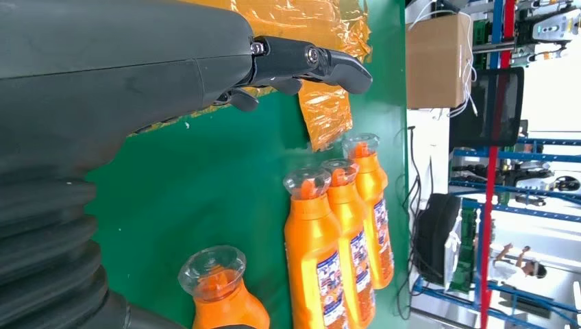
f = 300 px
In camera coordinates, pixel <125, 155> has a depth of 227 millimetres.
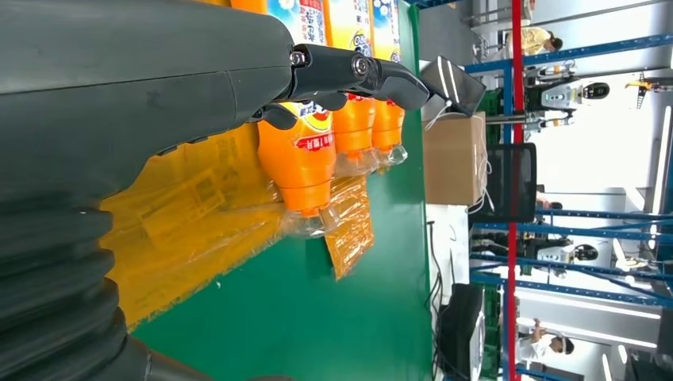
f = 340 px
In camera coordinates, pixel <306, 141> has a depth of 309 millimetres.
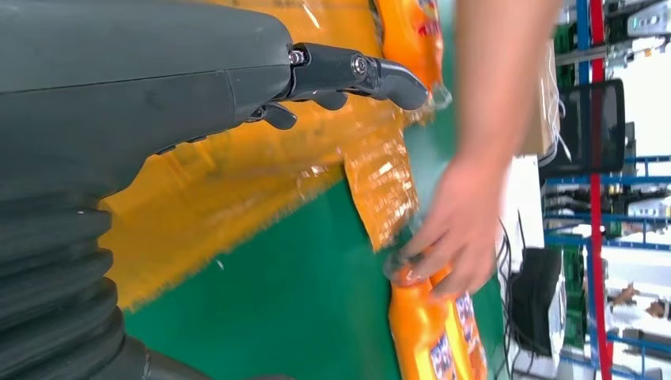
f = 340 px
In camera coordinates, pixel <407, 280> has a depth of 392 millimetres.
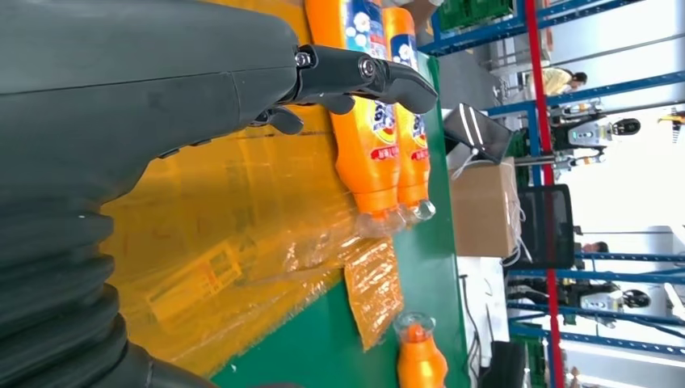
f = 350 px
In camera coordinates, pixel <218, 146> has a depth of 275 millimetres.
